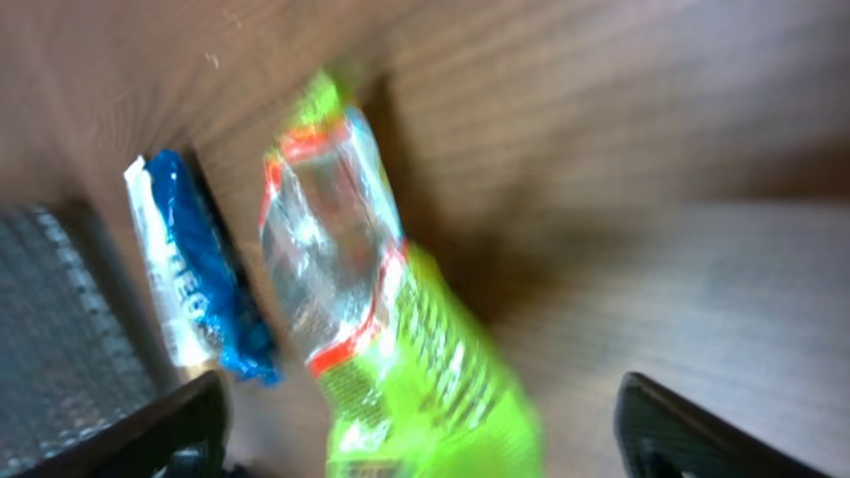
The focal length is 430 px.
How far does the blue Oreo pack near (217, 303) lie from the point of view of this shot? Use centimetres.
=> Close to 31.4 centimetres.
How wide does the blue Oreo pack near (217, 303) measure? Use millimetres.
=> Maybe 44 millimetres.
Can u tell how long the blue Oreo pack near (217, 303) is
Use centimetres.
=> I'd put the blue Oreo pack near (217, 303) at 17.7 centimetres.
